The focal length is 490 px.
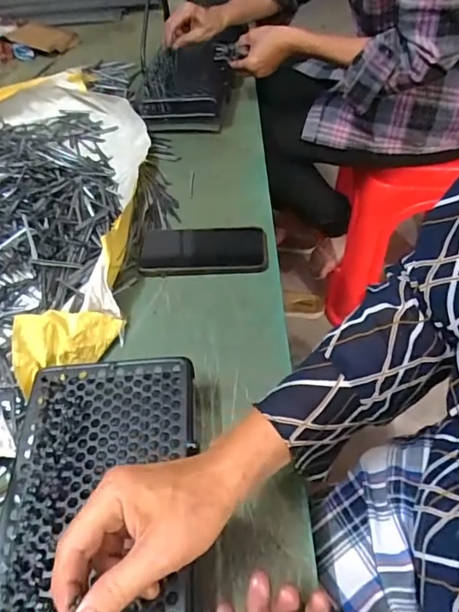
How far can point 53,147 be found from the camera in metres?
0.806

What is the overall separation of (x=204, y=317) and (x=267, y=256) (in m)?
0.120

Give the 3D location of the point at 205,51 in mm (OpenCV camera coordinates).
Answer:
(-41, -439, 800)

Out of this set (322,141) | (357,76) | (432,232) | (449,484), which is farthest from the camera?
(322,141)

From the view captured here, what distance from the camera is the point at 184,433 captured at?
16.70 inches

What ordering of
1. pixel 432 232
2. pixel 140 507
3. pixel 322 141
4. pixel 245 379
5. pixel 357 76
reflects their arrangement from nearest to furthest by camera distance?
1. pixel 140 507
2. pixel 432 232
3. pixel 245 379
4. pixel 357 76
5. pixel 322 141

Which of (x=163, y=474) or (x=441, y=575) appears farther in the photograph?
(x=441, y=575)

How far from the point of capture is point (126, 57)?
4.136ft

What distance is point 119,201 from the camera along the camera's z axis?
0.717m

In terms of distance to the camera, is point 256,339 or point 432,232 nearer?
point 432,232

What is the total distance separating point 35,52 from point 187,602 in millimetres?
1214

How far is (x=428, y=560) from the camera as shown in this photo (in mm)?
403

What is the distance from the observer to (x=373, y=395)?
0.373m

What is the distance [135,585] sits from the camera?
0.981 feet

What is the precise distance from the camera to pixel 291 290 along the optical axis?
4.570 feet

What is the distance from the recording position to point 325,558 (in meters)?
0.467

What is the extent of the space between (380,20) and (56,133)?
60.0cm

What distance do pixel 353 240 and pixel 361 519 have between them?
78.7 cm

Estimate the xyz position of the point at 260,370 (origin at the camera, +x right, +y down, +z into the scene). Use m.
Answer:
(0.032, 0.066, 0.530)

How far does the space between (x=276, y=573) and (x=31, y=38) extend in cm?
128.7

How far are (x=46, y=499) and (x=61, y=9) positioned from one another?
1379mm

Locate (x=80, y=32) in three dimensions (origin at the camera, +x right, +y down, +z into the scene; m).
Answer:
(-0.391, -0.717, 1.195)
